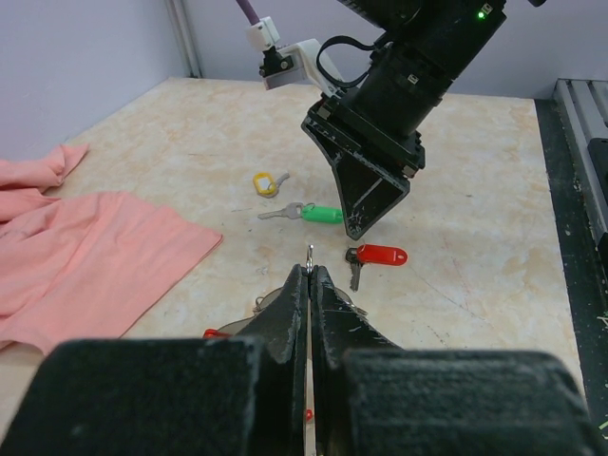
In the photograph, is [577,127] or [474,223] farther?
[577,127]

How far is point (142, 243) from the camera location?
0.395 m

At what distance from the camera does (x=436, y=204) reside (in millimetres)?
413

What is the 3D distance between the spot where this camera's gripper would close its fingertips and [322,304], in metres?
0.045

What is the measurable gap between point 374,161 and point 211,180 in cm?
26.3

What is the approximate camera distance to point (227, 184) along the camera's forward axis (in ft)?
1.554

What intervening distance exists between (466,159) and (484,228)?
5.19 inches

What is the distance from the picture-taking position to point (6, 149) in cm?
52.7

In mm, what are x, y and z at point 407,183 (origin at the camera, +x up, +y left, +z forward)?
(36, -79, 300)

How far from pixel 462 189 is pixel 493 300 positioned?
15.9 cm

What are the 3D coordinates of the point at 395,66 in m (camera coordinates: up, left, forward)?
(0.113, -0.060, 0.257)

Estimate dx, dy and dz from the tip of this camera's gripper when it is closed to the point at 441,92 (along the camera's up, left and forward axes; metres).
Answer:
(0.118, -0.095, 0.118)

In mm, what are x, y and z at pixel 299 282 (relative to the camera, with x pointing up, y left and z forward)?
(-18, 3, 125)

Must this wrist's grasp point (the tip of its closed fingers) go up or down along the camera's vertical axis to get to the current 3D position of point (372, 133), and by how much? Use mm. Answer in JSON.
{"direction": "up", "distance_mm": 90}

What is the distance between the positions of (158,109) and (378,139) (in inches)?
20.93

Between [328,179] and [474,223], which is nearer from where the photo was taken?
[474,223]

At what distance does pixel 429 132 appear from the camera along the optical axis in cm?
53.2

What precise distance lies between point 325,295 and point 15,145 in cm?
62.3

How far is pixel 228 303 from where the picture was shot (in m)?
0.334

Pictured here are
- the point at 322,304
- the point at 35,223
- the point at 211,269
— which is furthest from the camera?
the point at 35,223

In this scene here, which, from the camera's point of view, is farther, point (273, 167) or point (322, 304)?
point (273, 167)

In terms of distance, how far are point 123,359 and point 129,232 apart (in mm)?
416

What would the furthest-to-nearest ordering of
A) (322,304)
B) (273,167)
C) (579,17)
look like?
(579,17)
(273,167)
(322,304)

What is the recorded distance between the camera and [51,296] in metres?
0.333

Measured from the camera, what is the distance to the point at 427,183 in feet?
1.453

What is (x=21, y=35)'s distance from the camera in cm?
51.9

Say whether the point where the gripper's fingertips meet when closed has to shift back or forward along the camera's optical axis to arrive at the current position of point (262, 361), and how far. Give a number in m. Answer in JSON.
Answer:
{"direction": "back", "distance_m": 0.110}
